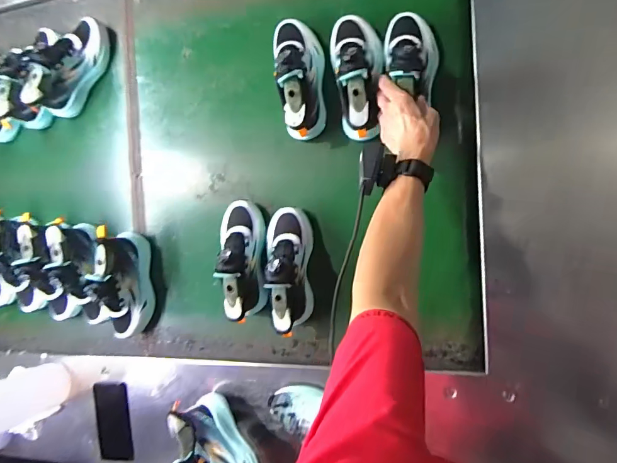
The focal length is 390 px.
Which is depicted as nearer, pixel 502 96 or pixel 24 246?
pixel 502 96

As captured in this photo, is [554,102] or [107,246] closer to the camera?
[554,102]

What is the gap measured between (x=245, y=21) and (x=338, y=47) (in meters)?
0.216

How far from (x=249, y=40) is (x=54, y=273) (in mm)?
606

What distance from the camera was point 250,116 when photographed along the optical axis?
78.6 cm

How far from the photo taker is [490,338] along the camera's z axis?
0.632 metres

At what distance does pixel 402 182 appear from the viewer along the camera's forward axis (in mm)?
500

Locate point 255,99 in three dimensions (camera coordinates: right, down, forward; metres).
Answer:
(-0.106, -0.260, 0.782)

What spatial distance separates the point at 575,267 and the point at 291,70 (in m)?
0.526

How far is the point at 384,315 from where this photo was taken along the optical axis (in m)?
0.359

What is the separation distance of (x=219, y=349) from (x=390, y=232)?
0.502 meters

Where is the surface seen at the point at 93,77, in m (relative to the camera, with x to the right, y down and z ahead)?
(-0.465, -0.330, 0.840)

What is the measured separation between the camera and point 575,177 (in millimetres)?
589

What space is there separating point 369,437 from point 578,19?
60.9 centimetres

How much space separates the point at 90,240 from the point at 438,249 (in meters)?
0.703

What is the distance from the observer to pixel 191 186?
79.7 centimetres

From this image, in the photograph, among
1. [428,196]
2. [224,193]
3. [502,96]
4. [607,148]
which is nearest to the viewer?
[607,148]

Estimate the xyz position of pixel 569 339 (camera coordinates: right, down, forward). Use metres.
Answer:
(0.387, 0.162, 0.592)

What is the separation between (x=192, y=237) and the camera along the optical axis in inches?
31.54

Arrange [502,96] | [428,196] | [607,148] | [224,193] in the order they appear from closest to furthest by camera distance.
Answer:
1. [607,148]
2. [502,96]
3. [428,196]
4. [224,193]

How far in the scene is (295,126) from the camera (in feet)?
2.140

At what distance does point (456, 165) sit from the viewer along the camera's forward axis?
0.693m

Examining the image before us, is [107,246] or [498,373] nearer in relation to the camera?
[498,373]
